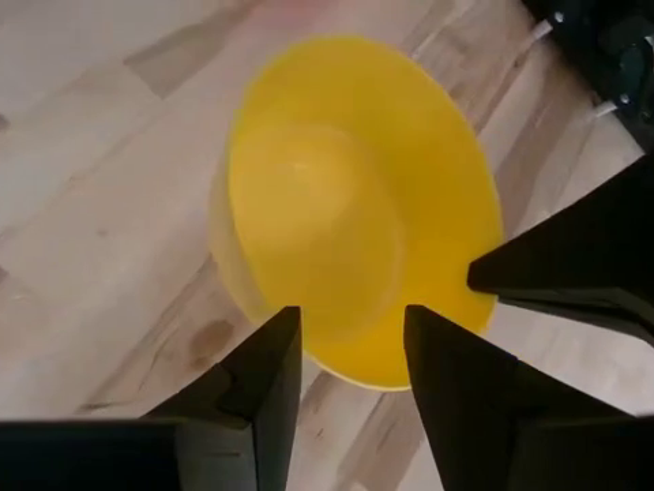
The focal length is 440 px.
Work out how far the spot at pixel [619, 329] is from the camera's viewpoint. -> It's about 6.4 inches away.
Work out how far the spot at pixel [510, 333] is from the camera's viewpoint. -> It's about 14.0 inches away.
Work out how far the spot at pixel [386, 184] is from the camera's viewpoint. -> It's about 7.8 inches away.
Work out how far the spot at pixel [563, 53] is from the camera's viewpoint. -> It's about 18.4 inches away.
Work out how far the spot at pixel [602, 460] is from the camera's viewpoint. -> It's about 1.7 inches away.
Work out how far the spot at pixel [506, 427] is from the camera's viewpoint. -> It's about 2.4 inches away.
